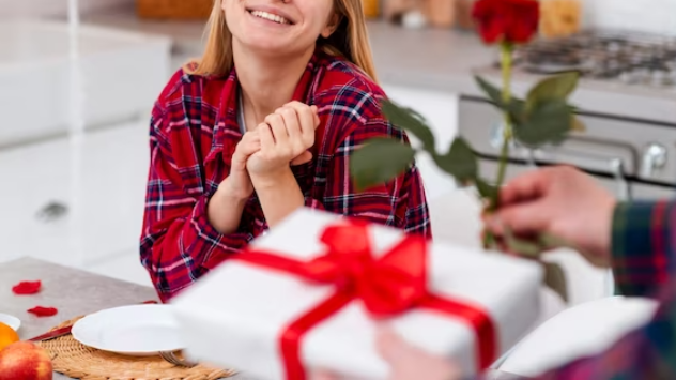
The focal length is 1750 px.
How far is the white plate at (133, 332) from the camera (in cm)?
206.1
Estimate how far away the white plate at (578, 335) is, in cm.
232.6
